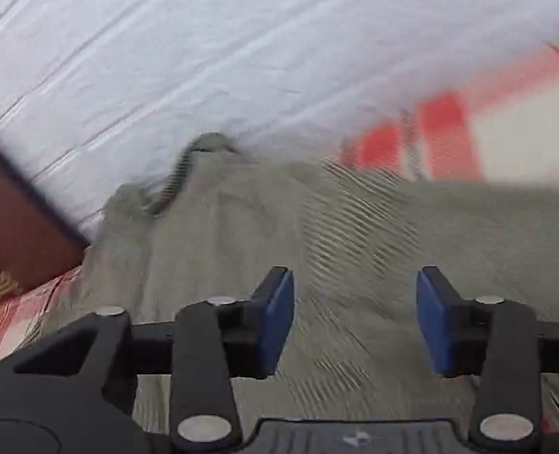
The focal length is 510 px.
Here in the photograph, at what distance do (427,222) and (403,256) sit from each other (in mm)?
20

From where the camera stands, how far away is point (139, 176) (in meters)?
0.497

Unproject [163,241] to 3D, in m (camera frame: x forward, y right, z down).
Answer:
(0.406, -0.093, 0.013)

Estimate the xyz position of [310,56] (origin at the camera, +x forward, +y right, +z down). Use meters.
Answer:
(0.384, 0.023, -0.132)

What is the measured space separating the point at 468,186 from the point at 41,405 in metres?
0.219

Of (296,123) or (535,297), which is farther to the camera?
(296,123)

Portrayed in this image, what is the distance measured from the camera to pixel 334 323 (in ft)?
0.790

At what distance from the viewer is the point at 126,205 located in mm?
475

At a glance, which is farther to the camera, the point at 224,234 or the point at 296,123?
the point at 296,123

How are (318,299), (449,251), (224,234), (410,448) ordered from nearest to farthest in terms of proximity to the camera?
(410,448) → (449,251) → (318,299) → (224,234)

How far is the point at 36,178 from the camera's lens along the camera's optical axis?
1.718 feet

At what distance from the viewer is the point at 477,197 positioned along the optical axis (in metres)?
0.228

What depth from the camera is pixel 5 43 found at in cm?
40.9

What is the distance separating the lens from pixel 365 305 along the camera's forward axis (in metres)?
0.233

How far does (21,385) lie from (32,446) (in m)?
0.015

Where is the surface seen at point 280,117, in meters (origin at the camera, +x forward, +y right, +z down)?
(0.429, 0.001, -0.092)

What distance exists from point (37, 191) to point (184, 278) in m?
0.281

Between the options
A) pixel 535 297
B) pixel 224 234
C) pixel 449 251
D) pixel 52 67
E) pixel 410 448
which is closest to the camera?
pixel 410 448

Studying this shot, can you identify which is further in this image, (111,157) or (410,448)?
(111,157)

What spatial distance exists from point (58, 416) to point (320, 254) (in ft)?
0.716

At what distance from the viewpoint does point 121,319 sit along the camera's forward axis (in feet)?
0.315

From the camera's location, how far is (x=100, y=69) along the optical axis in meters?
0.418

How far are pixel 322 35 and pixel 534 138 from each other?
193 mm
